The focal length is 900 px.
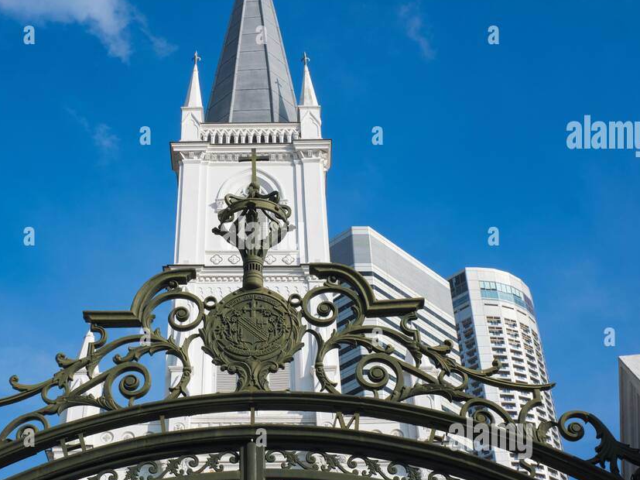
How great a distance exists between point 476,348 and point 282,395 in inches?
2732

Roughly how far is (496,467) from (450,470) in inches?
9.4

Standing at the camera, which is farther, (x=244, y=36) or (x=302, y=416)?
(x=244, y=36)

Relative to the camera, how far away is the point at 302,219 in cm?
2916

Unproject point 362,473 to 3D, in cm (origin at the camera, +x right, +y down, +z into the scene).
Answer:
(22, 123, 471)

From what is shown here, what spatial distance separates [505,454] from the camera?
110ft

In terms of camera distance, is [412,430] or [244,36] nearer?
[412,430]

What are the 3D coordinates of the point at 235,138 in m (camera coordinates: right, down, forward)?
(-2.99, -3.57, 31.72)

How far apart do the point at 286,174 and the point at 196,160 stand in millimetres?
3100

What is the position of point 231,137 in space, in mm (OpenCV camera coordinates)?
(-3133, -3633, 31771)

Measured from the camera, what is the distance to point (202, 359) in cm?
2461

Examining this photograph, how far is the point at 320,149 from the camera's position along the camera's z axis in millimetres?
31060

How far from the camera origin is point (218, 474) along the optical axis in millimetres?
4644

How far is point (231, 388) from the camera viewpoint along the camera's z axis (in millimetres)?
24106

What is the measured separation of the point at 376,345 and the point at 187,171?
25.7 m

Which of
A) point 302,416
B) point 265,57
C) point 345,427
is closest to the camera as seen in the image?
point 345,427

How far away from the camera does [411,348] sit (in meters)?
4.95

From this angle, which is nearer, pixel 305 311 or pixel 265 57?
pixel 305 311

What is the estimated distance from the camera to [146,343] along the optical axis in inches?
197

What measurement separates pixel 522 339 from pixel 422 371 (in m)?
70.4

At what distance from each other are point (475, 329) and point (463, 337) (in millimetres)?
1539

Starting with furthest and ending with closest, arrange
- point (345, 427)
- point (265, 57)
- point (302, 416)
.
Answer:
point (265, 57), point (302, 416), point (345, 427)

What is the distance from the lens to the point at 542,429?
15.6 feet
